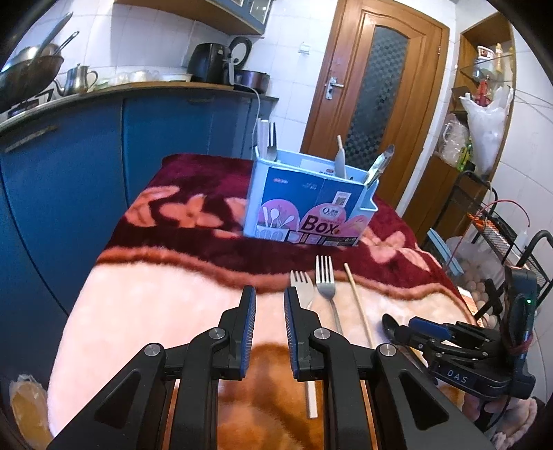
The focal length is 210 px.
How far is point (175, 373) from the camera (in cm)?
6.2
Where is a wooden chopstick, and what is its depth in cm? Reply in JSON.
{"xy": [350, 277], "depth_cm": 25.9}
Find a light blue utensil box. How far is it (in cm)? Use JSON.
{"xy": [298, 202], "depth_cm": 25.4}
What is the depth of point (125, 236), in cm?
23.7
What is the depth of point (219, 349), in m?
0.072
